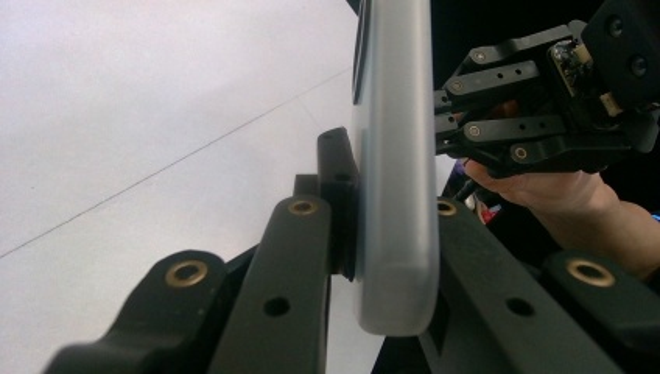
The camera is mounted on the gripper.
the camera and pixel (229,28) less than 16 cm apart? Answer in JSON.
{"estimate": false}
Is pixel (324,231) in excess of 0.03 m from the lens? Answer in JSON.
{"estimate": true}
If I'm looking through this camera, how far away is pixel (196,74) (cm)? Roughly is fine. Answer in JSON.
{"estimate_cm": 25}
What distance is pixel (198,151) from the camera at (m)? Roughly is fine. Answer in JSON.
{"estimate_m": 0.23}
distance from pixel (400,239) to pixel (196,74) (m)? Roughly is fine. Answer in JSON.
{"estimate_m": 0.24}
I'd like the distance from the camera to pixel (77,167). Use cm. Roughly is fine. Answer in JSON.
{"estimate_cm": 18}
